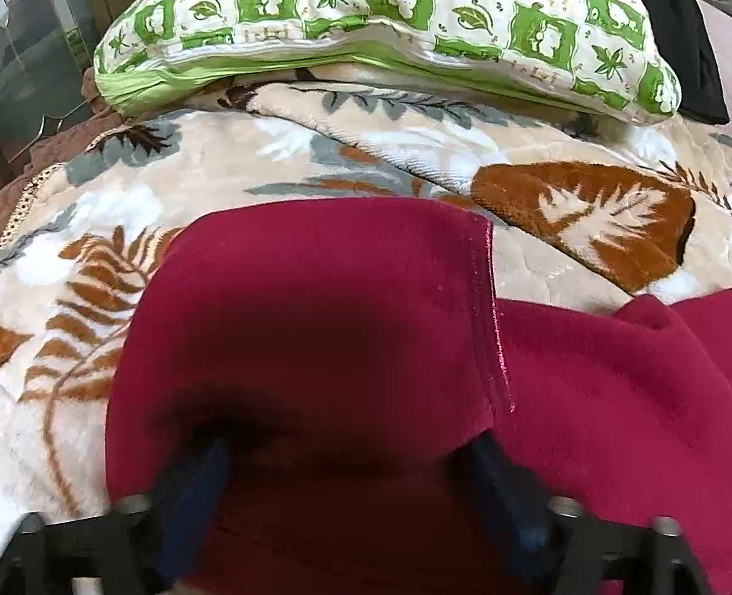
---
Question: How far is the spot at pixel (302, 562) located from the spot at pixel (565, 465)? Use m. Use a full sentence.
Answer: The spot at pixel (302, 562) and the spot at pixel (565, 465) sit about 0.08 meters from each other.

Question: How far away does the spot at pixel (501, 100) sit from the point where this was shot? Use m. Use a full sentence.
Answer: The distance between the lens and the spot at pixel (501, 100) is 0.26 meters.

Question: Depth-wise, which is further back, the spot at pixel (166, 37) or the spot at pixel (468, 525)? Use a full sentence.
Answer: Out of the spot at pixel (166, 37) and the spot at pixel (468, 525), the one further from the camera is the spot at pixel (166, 37).

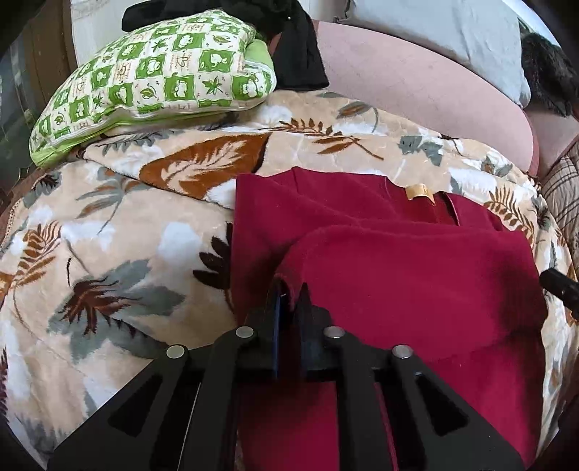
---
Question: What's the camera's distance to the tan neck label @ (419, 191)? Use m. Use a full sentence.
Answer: The tan neck label @ (419, 191) appears at a camera distance of 0.23 meters.

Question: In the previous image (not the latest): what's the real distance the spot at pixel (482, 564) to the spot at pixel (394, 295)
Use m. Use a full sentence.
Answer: The estimated distance from the spot at pixel (394, 295) to the spot at pixel (482, 564) is 0.08 meters.

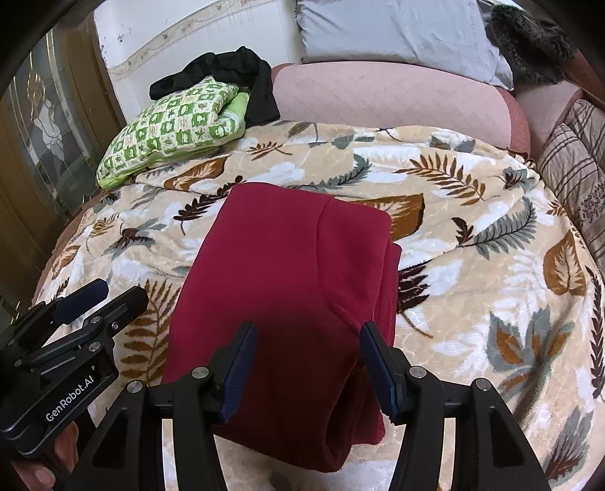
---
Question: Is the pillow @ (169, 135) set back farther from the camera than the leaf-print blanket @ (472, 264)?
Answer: yes

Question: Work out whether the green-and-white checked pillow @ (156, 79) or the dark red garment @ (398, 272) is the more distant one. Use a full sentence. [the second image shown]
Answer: Of the green-and-white checked pillow @ (156, 79) and the dark red garment @ (398, 272), the camera is farther from the green-and-white checked pillow.

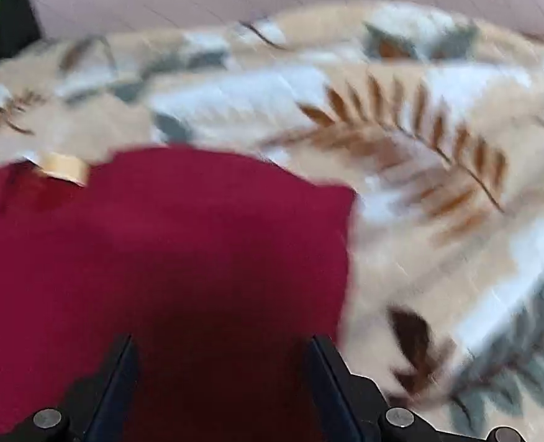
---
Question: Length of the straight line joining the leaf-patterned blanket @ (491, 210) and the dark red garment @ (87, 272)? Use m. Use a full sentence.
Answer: The distance separating the leaf-patterned blanket @ (491, 210) and the dark red garment @ (87, 272) is roughly 0.23 meters.

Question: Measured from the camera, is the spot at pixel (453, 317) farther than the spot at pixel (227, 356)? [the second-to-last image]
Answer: yes

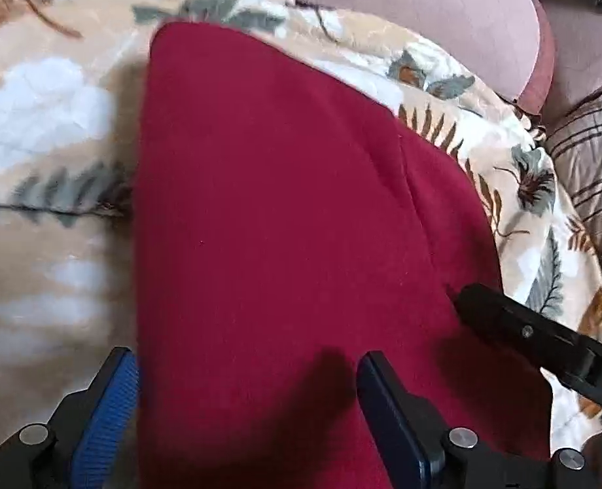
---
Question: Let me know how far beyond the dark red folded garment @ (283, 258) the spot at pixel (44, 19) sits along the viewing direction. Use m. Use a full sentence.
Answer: The extra depth of the spot at pixel (44, 19) over the dark red folded garment @ (283, 258) is 0.04 meters.

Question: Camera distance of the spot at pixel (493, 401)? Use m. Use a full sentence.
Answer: From where the picture was taken, the spot at pixel (493, 401) is about 0.14 meters away.

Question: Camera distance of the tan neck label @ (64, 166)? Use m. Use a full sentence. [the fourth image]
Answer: The z-distance from the camera to the tan neck label @ (64, 166) is 0.25 meters.

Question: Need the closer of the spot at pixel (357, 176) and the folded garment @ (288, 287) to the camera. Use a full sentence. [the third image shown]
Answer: Between the folded garment @ (288, 287) and the spot at pixel (357, 176), the nearer to the camera turns out to be the folded garment @ (288, 287).

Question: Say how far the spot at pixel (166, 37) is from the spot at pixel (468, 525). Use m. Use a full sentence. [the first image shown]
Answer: Between the spot at pixel (166, 37) and the spot at pixel (468, 525), the distance is 0.35 meters.

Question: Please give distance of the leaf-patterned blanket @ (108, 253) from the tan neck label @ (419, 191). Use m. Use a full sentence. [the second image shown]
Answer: Taking depth into account, the leaf-patterned blanket @ (108, 253) and the tan neck label @ (419, 191) are 0.35 meters apart.

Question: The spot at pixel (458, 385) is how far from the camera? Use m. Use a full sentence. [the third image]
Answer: Looking through the camera, the spot at pixel (458, 385) is about 0.07 meters away.

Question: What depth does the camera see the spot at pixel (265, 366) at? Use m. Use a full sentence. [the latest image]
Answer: The distance from the camera to the spot at pixel (265, 366) is 0.12 meters.

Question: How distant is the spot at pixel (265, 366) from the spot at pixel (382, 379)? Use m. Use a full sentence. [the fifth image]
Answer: The actual distance between the spot at pixel (382, 379) and the spot at pixel (265, 366) is close to 0.04 meters.

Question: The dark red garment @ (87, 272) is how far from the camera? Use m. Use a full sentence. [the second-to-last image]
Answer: The estimated depth of the dark red garment @ (87, 272) from the camera is 0.17 meters.

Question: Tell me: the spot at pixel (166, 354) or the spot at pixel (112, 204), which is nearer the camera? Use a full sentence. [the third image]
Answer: From the camera's viewpoint, the closer of the spot at pixel (166, 354) and the spot at pixel (112, 204) is the spot at pixel (166, 354).

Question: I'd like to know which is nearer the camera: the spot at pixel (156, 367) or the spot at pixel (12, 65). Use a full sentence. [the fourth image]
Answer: Looking at the spot at pixel (156, 367) and the spot at pixel (12, 65), the camera sits closer to the spot at pixel (156, 367).

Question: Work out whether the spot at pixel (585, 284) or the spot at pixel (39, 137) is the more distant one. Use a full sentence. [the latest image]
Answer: As for the spot at pixel (585, 284) and the spot at pixel (39, 137), the farther away is the spot at pixel (585, 284).

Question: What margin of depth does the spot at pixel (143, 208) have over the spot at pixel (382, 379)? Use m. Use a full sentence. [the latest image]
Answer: The spot at pixel (143, 208) sits deeper in the scene than the spot at pixel (382, 379), by 0.04 meters.

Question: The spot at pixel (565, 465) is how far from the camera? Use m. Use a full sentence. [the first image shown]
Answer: The scene depth at the spot at pixel (565, 465) is 0.10 meters.

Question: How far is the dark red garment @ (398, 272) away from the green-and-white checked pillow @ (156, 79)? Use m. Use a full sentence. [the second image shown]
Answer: Measured in 3D, the distance from the dark red garment @ (398, 272) to the green-and-white checked pillow @ (156, 79) is 0.36 meters.

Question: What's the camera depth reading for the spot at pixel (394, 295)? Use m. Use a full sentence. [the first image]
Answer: The range from the camera to the spot at pixel (394, 295) is 0.11 meters.

